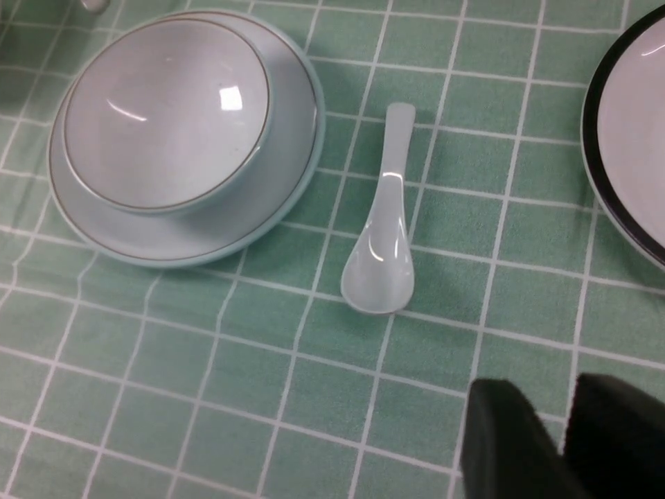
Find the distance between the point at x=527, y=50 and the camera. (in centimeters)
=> Its depth is about 39.6 cm.
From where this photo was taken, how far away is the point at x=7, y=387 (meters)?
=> Roughly 0.371 m.
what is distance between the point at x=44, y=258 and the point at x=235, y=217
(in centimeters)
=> roughly 13.1 cm
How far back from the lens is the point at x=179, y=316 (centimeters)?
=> Approximately 37.0 cm.
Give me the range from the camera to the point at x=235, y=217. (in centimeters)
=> Approximately 37.1 cm.
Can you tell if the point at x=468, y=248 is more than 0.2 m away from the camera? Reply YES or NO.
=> YES
